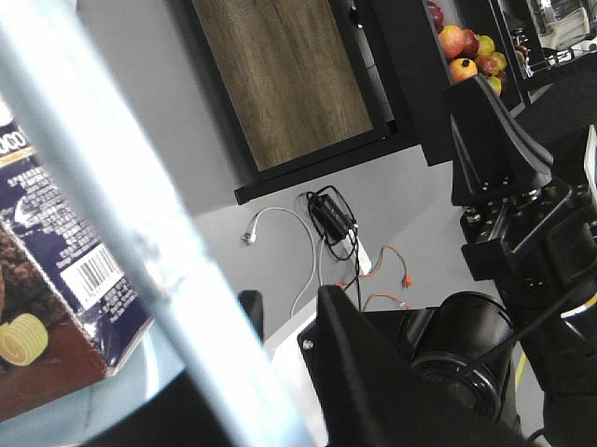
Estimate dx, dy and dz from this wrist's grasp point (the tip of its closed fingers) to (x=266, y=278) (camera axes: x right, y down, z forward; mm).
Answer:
(-62, 202, 1265)

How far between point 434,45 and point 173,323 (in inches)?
38.53

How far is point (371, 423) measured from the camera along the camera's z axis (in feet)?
0.201

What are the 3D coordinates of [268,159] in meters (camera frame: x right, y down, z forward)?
(-0.054, -0.123, 1.319)

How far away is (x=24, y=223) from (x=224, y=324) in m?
0.134

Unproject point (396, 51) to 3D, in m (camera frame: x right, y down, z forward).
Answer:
(0.234, -0.321, 0.981)

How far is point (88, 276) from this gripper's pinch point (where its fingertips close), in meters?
0.104

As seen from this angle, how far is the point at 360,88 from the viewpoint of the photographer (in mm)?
1093

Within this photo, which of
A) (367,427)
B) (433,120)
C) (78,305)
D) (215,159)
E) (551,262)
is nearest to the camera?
(367,427)

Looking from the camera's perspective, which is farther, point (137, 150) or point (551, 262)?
point (551, 262)

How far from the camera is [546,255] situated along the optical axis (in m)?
0.271

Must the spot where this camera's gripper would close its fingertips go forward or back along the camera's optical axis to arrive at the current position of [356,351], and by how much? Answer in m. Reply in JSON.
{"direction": "back", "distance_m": 0.038}

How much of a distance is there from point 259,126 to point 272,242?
0.371 meters

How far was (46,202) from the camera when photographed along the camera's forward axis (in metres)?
0.180

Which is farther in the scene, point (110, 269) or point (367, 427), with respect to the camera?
point (110, 269)

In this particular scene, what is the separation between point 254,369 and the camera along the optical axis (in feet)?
0.223

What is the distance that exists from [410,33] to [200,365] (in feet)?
3.276

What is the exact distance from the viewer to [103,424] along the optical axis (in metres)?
0.240

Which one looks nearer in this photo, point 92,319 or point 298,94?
point 92,319

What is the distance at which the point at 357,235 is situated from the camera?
178.7 cm

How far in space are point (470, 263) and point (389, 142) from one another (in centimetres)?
84.3

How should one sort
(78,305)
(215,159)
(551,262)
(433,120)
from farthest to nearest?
(215,159) → (433,120) → (551,262) → (78,305)

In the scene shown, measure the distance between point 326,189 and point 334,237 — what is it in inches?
7.31

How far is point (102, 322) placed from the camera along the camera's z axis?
20.9 cm

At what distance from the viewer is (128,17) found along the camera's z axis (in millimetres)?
1239

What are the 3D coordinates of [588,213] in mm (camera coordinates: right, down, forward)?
(220, 8, 339)

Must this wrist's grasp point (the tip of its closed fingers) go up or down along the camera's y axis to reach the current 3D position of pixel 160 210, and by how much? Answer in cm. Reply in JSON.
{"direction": "up", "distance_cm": 2.9}
